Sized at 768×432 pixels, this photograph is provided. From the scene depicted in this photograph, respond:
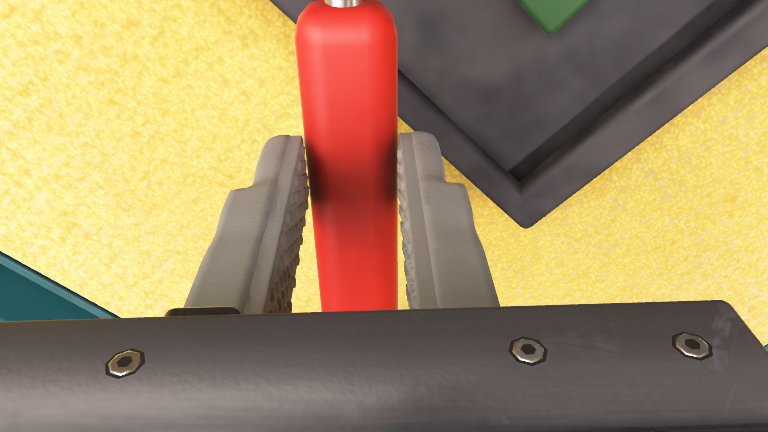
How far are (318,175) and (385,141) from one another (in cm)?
2.1

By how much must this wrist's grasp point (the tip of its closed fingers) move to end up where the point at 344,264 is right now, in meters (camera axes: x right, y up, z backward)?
(-0.003, -0.029, -0.010)

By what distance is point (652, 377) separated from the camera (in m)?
0.07

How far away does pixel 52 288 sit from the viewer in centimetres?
33.4

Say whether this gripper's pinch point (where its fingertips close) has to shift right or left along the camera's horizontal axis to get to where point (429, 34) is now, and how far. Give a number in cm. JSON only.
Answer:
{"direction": "right", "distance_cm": 2.7}

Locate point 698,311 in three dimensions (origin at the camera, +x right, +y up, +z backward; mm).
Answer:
(43, -13, -77)

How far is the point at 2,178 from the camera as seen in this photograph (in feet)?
0.95

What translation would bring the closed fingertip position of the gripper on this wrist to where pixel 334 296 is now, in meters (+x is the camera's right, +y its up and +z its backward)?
(-0.007, -0.040, -0.018)

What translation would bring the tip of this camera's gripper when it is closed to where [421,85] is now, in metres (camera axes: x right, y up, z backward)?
(0.024, 0.039, -0.072)

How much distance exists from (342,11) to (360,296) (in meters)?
0.09

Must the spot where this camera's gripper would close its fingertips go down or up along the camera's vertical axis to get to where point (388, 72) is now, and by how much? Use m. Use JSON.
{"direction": "up", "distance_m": 0.022}

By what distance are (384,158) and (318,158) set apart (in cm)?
1.8

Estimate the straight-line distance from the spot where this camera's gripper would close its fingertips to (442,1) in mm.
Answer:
91

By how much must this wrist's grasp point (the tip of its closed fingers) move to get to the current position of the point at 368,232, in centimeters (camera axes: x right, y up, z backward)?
(0.4, -2.0, -0.4)

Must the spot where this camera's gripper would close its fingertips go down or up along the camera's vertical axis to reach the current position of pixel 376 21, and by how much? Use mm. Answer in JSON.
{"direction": "up", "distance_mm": 32}

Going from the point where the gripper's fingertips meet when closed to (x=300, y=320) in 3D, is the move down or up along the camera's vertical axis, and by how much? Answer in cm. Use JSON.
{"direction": "down", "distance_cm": 2.9}

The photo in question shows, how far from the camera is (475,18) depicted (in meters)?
0.22

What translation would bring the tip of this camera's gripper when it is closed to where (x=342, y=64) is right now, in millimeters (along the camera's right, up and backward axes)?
(-1, 22, 23)

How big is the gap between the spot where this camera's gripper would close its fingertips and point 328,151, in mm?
12

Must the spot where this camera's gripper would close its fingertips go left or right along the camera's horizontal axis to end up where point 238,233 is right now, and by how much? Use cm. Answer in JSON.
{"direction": "left", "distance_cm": 2.1}
